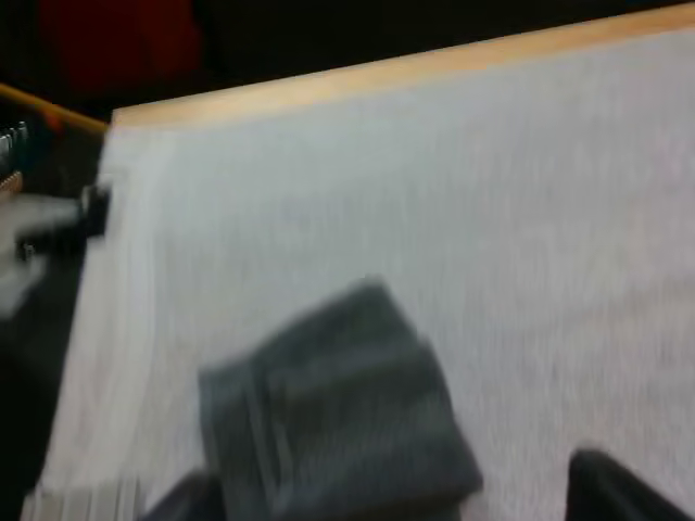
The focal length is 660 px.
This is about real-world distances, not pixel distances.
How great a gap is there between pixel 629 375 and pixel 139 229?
41.5cm

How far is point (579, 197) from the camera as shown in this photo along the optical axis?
1.793 ft

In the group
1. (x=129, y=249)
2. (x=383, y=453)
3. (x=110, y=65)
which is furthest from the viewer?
(x=110, y=65)

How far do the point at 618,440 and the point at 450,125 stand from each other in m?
0.326

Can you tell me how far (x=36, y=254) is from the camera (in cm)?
58.3

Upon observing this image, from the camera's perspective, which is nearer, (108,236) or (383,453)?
(383,453)

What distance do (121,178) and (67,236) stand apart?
77 millimetres

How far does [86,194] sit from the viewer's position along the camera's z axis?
621mm

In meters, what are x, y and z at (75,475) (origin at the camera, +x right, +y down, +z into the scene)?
(-0.195, 0.138, 0.451)

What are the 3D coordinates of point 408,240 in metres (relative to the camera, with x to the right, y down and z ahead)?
(0.036, -0.027, 0.541)

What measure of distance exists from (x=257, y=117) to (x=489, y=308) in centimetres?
32.1

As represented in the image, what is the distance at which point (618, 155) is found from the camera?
56.9 cm

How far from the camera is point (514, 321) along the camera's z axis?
0.480 meters

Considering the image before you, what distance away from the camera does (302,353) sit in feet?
1.541

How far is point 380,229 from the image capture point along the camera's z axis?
1.809ft

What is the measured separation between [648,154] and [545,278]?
16.2 centimetres

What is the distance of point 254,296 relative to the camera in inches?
20.74

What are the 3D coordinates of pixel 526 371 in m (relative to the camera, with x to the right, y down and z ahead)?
(0.111, 0.068, 0.454)

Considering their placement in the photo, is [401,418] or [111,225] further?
[111,225]

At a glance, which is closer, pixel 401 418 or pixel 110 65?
pixel 401 418

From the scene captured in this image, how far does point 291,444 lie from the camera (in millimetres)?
424

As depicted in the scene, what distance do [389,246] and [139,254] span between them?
0.215m

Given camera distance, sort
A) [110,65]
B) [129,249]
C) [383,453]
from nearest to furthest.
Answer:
[383,453] → [129,249] → [110,65]
